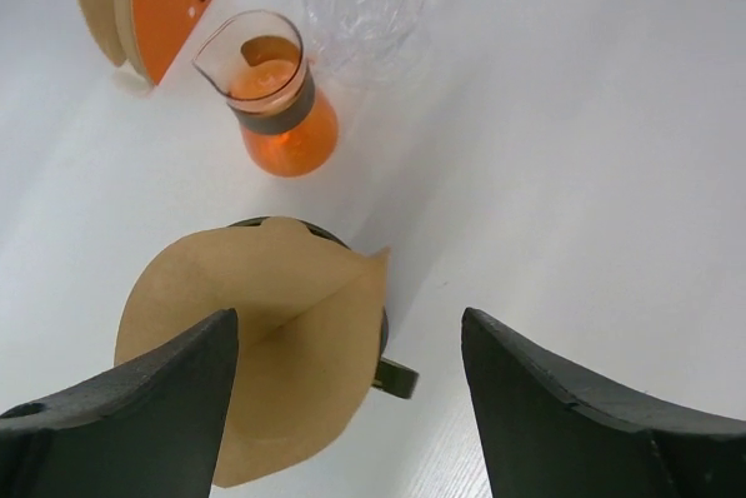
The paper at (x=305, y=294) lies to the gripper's left.
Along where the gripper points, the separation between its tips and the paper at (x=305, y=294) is 3.2 centimeters.
